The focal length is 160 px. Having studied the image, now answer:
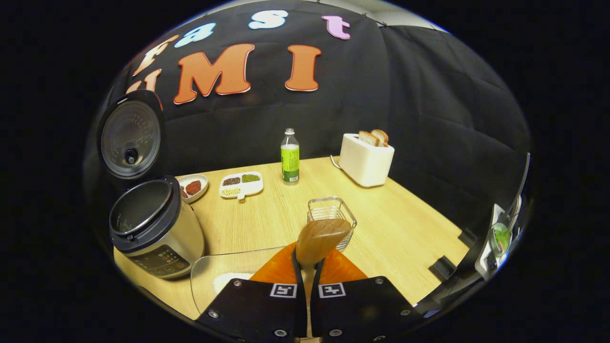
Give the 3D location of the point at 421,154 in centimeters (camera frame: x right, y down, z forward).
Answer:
(64.1, -13.0, 65.6)

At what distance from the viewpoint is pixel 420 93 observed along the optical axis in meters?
0.54

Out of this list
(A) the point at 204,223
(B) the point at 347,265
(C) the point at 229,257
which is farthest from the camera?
(A) the point at 204,223

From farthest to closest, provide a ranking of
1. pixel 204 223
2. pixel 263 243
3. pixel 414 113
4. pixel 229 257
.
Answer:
pixel 414 113 > pixel 204 223 > pixel 263 243 > pixel 229 257

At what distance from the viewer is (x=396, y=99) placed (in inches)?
27.00

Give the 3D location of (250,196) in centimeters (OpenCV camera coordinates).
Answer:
(-17.7, 7.8, 45.6)

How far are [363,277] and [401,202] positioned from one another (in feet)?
1.45

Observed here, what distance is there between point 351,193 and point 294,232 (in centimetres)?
24.0

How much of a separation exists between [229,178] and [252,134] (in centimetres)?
25.2

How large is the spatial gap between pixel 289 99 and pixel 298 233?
605mm

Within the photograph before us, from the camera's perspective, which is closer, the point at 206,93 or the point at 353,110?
the point at 206,93

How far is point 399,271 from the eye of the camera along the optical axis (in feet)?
0.68

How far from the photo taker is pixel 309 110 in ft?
2.15

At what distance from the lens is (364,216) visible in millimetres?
367

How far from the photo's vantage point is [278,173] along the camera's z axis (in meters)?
0.61

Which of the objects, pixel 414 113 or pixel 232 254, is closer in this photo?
pixel 232 254

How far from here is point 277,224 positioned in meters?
0.35

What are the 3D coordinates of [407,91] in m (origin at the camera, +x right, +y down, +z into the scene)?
(0.586, -0.550, 0.602)

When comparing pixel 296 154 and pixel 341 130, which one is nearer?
pixel 296 154

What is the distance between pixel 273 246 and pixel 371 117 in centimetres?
86.3

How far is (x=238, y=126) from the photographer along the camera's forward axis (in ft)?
1.94

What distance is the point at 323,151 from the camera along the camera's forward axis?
0.80 m

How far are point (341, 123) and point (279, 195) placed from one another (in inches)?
21.39
